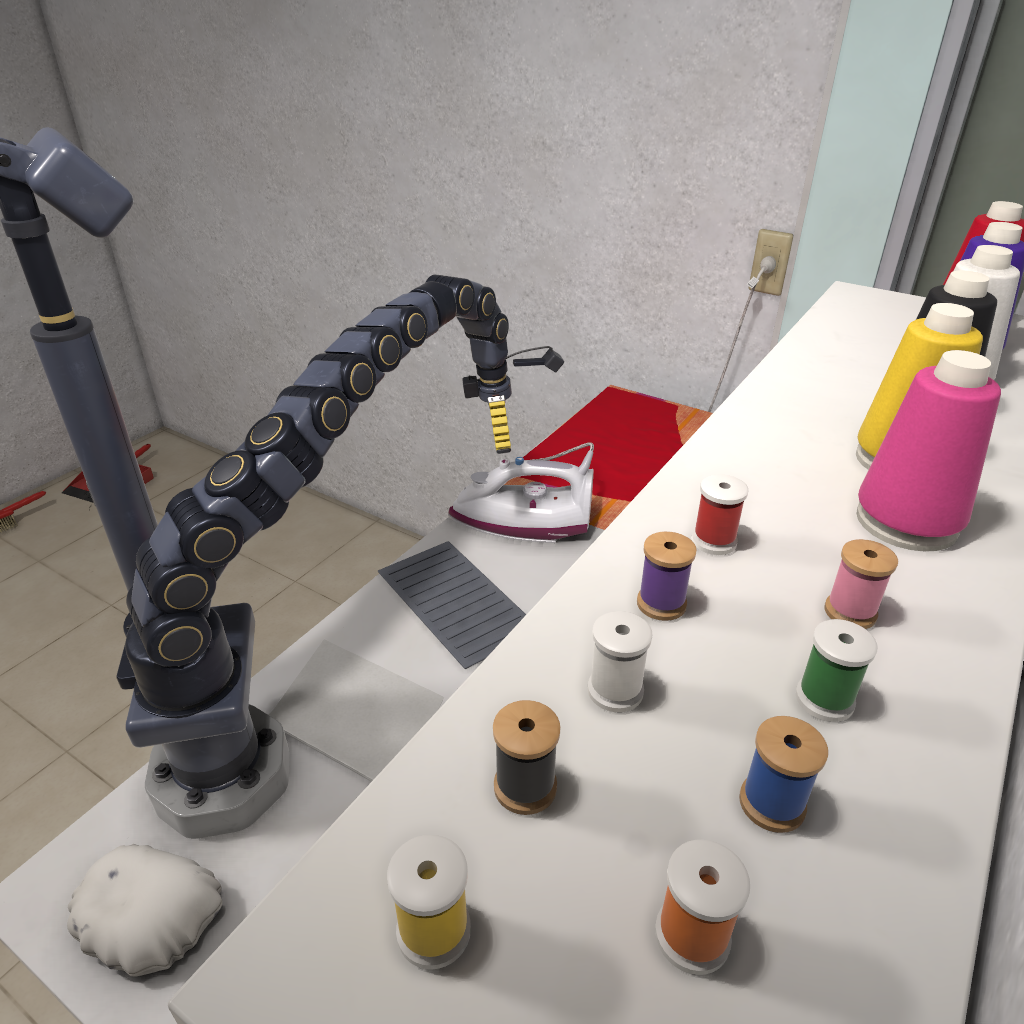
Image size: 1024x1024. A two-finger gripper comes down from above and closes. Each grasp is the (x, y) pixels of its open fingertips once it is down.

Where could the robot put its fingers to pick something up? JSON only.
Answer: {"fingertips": [[619, 581], [709, 596]]}

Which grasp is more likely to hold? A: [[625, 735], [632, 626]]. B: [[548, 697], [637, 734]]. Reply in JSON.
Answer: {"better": "A", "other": "slips"}

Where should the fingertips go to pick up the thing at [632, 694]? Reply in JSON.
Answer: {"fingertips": [[567, 668], [666, 683]]}

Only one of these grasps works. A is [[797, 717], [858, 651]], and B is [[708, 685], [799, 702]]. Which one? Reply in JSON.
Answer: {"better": "A", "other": "finger_hits_object"}

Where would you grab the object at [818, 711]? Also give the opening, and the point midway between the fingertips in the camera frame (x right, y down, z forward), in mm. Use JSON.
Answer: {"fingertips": [[778, 664], [884, 704]], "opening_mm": 50, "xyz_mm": [155, 84, 380]}

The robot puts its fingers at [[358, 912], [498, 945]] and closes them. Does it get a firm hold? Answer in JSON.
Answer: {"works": true}

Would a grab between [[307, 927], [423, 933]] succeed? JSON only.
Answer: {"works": false, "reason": "finger_hits_object"}

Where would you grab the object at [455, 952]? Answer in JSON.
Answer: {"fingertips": [[363, 929], [497, 903]]}

